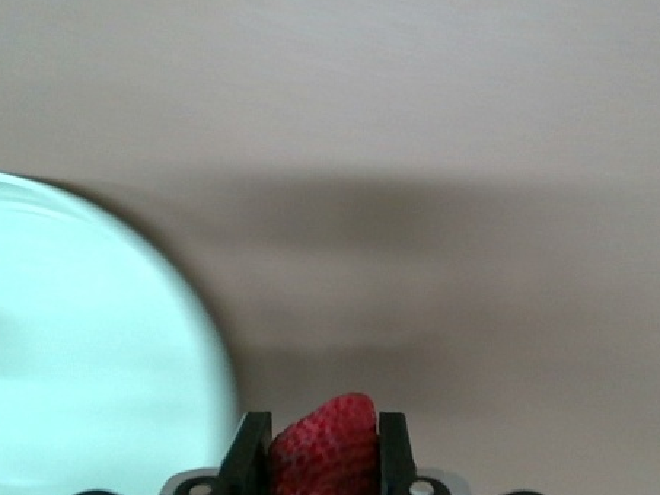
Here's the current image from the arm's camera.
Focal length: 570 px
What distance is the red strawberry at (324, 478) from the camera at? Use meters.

0.139 meters

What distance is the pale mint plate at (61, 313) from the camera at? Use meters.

0.256 meters

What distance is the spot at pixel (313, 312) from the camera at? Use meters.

0.250 meters

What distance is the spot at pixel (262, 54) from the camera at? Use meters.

0.225 meters

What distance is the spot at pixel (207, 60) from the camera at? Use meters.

0.228 meters

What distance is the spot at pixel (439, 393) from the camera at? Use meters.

0.254 meters

